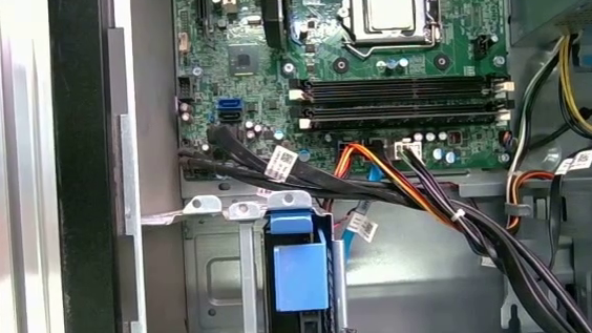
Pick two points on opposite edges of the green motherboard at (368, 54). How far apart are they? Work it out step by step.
Actual span ≈ 24.4 cm
Edges: (177, 54), (506, 54)
Apparent span = 506 − 177 = 329 px
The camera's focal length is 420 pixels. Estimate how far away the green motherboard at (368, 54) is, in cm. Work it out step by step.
Distance from the camera = focal length × actual span ÷ apparent span = 420 × 24.4 ÷ 329 = 31.1 cm
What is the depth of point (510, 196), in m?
0.294
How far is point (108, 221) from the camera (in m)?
0.145
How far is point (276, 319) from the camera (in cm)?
16.9
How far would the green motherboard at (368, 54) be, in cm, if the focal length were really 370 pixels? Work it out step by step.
Distance from the camera = focal length × actual span ÷ apparent span = 370 × 24.4 ÷ 329 = 27.4 cm
